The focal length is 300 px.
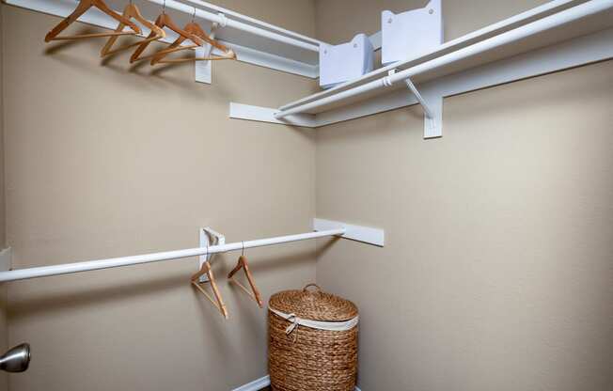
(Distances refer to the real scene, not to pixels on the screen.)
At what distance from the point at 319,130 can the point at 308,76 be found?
327 mm

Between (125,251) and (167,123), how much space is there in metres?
0.60

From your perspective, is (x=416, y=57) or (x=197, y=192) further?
(x=197, y=192)

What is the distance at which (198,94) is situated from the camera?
145 centimetres

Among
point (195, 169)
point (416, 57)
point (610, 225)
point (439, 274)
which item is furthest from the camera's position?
point (195, 169)

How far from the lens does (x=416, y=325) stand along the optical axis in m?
1.31

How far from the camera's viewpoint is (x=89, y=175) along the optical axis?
3.95 ft

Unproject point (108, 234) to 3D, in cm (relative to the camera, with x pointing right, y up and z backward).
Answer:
(-84, -16, -125)

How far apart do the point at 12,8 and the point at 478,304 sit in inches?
79.4

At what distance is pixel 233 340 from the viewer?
1.59 metres

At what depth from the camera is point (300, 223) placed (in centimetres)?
182

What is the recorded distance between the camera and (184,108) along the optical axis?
141 centimetres

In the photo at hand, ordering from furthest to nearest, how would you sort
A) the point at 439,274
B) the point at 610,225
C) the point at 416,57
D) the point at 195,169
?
the point at 195,169, the point at 439,274, the point at 416,57, the point at 610,225

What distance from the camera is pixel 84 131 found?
1191mm

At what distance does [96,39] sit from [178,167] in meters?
0.60

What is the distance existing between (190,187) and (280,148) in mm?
554

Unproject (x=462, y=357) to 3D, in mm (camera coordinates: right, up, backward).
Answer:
(603, -628, -1146)

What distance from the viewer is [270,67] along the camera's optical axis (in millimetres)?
1651

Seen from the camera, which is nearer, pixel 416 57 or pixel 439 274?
pixel 416 57

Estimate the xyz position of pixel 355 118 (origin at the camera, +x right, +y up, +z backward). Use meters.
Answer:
(0.26, 0.41, -1.58)

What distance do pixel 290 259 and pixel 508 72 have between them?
1354 mm

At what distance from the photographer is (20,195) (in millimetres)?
1091

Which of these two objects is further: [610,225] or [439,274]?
[439,274]
